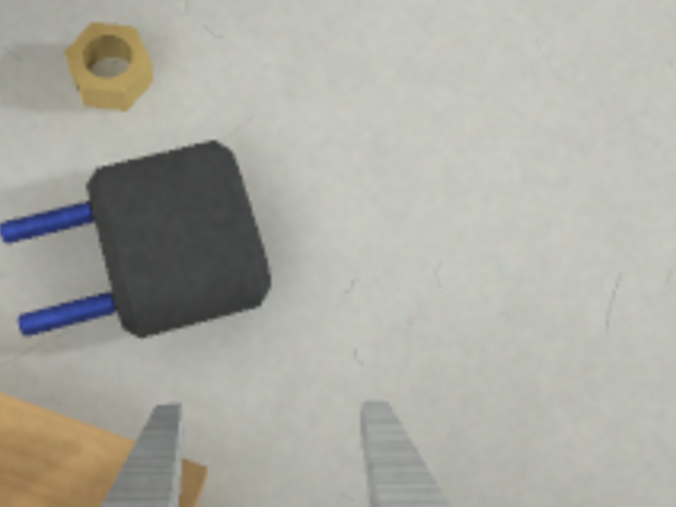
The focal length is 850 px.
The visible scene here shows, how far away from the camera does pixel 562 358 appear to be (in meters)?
0.177

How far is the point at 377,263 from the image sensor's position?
0.178 m

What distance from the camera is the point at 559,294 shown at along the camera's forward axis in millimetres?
181

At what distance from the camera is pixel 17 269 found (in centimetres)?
16.6

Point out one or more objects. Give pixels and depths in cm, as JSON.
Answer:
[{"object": "plug", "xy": [161, 243], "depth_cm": 15.2}, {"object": "nut", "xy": [100, 49], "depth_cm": 18.1}]

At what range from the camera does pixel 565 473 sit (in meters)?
0.169

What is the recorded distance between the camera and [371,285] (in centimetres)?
17.6
